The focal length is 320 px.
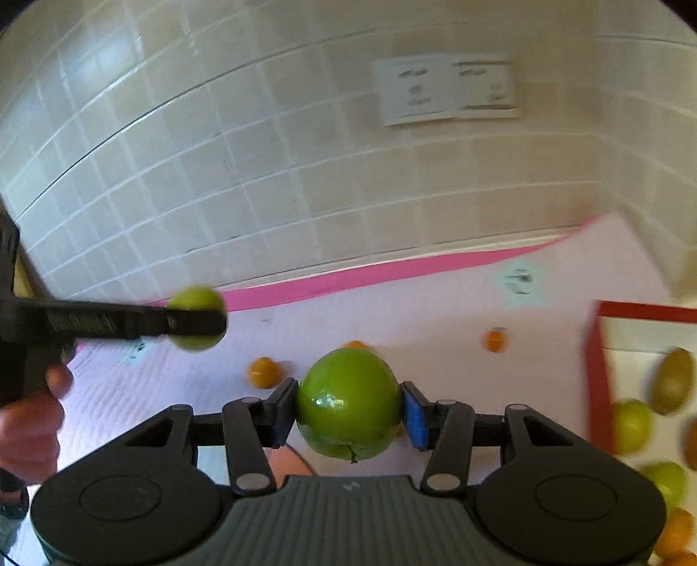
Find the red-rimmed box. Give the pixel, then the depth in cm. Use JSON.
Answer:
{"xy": [595, 383], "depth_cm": 22.8}

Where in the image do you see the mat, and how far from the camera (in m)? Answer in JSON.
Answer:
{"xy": [436, 314], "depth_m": 0.375}

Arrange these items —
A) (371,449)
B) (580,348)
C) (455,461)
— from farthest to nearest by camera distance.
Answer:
(580,348) → (371,449) → (455,461)

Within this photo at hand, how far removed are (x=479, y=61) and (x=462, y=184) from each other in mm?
165

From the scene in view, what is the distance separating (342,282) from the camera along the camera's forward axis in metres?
0.445

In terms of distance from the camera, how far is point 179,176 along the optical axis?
37.4 centimetres

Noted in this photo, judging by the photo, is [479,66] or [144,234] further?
[144,234]

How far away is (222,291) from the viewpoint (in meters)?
0.479

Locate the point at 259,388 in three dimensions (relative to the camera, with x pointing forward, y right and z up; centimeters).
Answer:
(34.3, -10.3, -8.9)

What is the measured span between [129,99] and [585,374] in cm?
64.2

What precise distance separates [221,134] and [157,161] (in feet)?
0.353

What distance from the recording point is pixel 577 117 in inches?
11.76

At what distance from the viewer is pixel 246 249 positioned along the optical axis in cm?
44.8

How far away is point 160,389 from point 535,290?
50.0 centimetres

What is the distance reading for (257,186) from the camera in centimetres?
38.9

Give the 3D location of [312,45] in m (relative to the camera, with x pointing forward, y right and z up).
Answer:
(0.277, -0.045, 0.295)

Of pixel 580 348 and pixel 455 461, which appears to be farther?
pixel 580 348

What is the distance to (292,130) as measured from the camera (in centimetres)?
34.5

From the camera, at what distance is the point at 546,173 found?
35.7 cm
